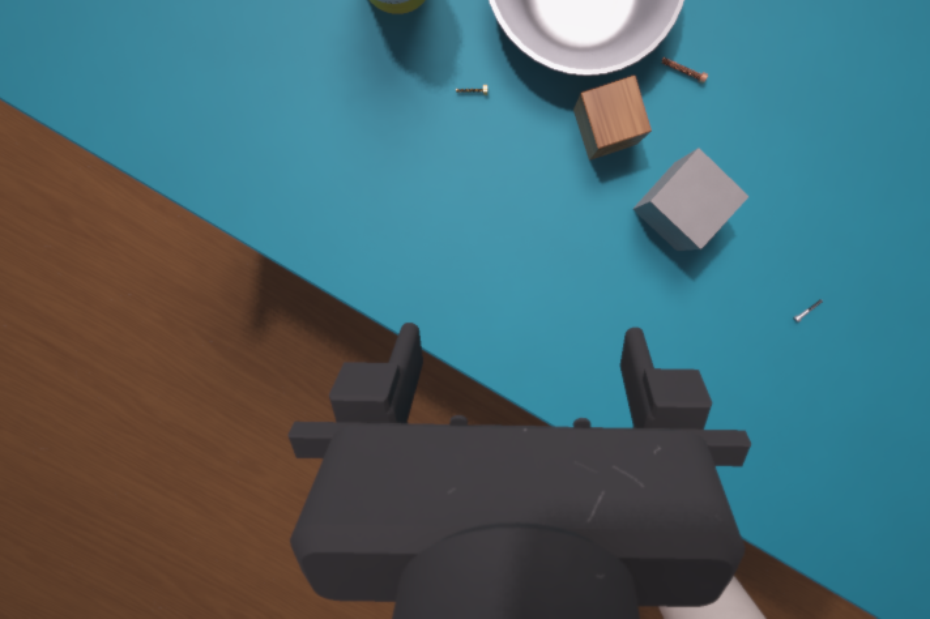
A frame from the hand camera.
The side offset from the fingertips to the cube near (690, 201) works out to 0.114 m right.
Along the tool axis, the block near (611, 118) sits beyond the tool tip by 0.220 m.
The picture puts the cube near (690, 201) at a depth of 0.349 m.
